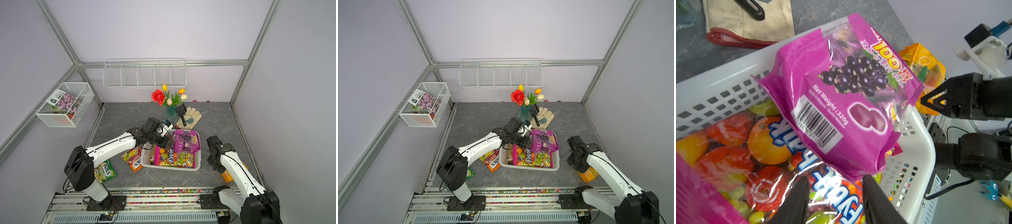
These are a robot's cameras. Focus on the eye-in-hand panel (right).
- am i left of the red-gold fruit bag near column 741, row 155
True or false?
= False
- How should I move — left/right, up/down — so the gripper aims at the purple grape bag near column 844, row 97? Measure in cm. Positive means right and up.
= [0.8, 4.7]
